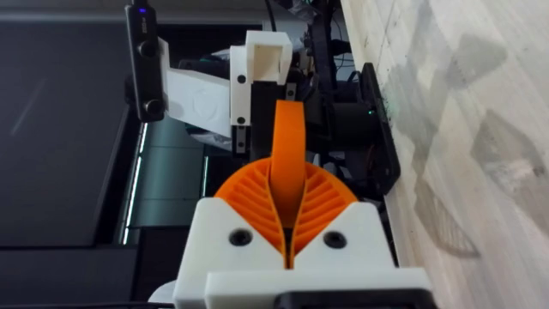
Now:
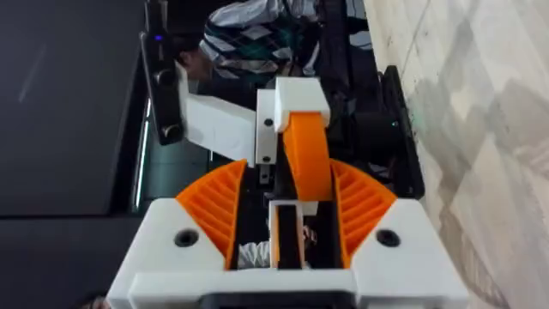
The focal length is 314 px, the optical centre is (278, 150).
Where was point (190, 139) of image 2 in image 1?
[171, 115]
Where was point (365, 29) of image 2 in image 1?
[347, 49]
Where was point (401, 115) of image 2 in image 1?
[377, 104]
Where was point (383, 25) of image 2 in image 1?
[360, 30]
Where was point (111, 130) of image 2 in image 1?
[102, 159]
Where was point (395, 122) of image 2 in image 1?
[372, 111]
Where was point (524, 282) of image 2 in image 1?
[488, 221]
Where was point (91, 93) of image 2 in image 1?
[85, 124]
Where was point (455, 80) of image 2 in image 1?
[420, 55]
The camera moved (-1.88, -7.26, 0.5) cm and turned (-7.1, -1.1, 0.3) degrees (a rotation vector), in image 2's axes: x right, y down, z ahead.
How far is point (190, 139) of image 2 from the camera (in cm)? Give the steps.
In image 1: (171, 115)
Lens distortion: small
Corrected for the turn = (171, 115) rotated by (7.1, 1.1, -0.3) degrees = (175, 76)
Shift in y = 76 − 139 = -63 px
Pixels from centre = 76 − 150 = -74 px
Depth = (focal length × move down − pixels from centre × move ahead) / shift = (314 × (-7.26) − (-74) × 0.5) / (-63) = (-2279.64 − (-37)) / (-63) = -2242.64 / (-63) = 35.6 cm
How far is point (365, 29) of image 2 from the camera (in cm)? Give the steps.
In image 1: (347, 49)
Lens distortion: small
Corrected for the turn = (347, 49) rotated by (7.1, 1.1, -0.3) degrees = (356, 3)
Shift in y = 3 − 29 = -26 px
Pixels from centre = 3 − 150 = -147 px
Depth = (focal length × move down − pixels from centre × move ahead) / shift = (314 × (-7.26) − (-147) × 0.5) / (-26) = (-2279.64 − (-73.5)) / (-26) = -2206.14 / (-26) = 84.9 cm
